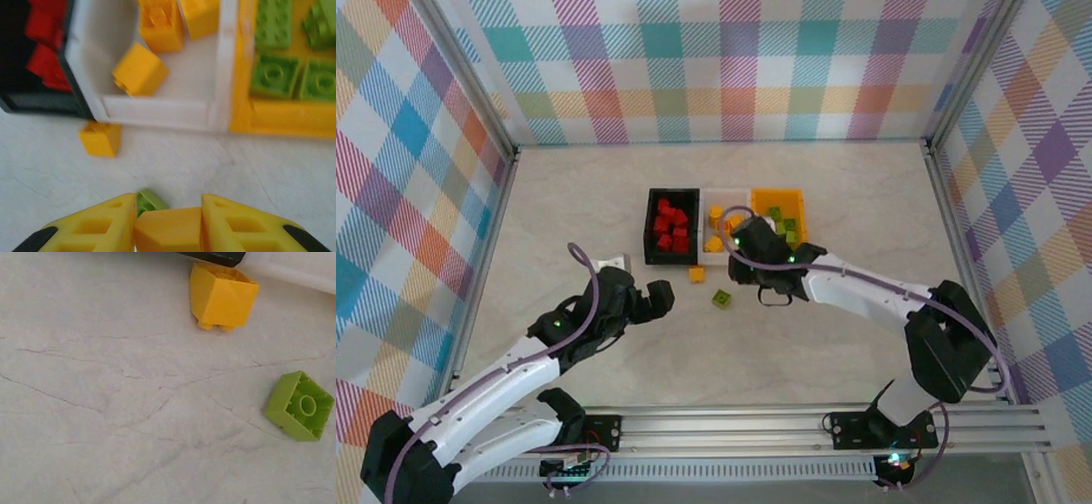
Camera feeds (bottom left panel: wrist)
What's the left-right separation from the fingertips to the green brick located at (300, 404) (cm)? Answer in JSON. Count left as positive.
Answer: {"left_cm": -9.5}
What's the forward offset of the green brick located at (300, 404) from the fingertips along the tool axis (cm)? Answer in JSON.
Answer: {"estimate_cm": 13.5}
